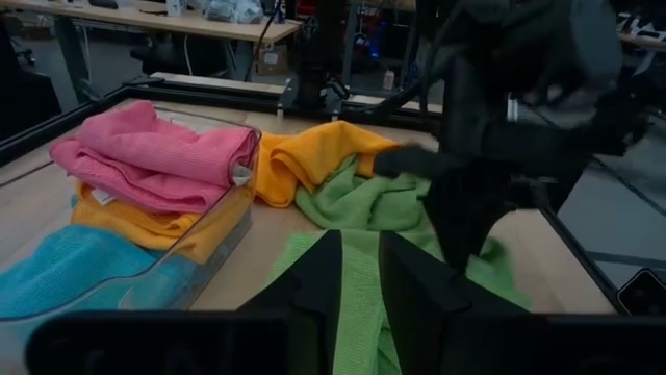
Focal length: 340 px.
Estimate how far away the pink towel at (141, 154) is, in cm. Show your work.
Actual size ≈ 14.9 cm
Edges: (73, 137), (230, 177)
Apparent size = sqrt((230 - 73)^2 + (177 - 137)^2) = 162 px
Distance from the camera = focal length * actual size / apparent size = 340 * 14.9 / 162 = 31.3 cm
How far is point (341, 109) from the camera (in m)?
0.68
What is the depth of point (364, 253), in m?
0.33
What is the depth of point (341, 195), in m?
0.40
